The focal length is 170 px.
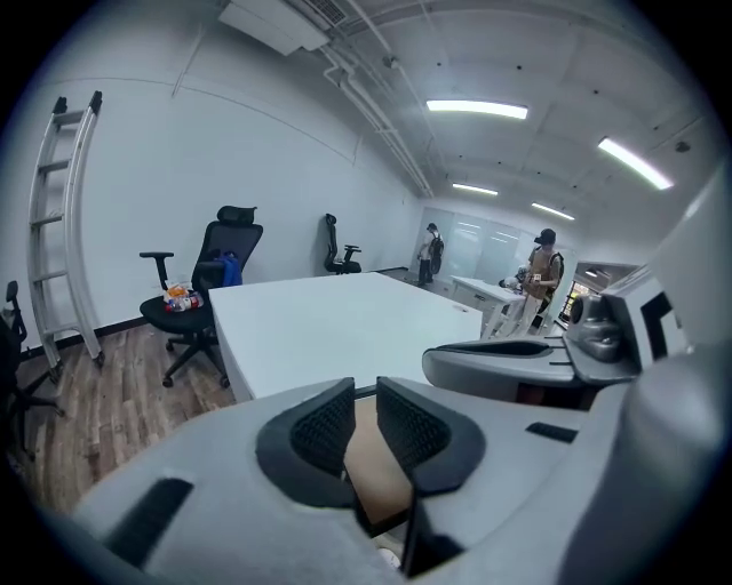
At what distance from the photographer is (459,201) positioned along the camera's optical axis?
468.6 cm

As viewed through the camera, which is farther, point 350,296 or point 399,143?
point 399,143

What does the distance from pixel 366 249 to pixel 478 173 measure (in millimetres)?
4097

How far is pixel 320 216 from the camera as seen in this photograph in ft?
7.982

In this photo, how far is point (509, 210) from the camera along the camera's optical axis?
154.70 inches

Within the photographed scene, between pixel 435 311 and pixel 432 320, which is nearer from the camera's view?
pixel 432 320

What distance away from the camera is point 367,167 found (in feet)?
9.377

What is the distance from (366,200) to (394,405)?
11.890ft

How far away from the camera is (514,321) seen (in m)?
1.753

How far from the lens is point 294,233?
216.5cm

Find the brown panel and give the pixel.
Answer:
(378,473)

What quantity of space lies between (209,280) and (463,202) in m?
6.197

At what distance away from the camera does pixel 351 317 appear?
431 mm

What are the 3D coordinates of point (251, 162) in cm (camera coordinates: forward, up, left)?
(135.7, 136.1, 117.7)

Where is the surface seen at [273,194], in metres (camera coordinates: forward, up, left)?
(1.729, 1.151, 1.052)

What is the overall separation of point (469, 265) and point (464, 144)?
11.110 feet

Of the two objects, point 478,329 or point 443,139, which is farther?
point 443,139

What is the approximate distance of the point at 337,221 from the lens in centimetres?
275.3
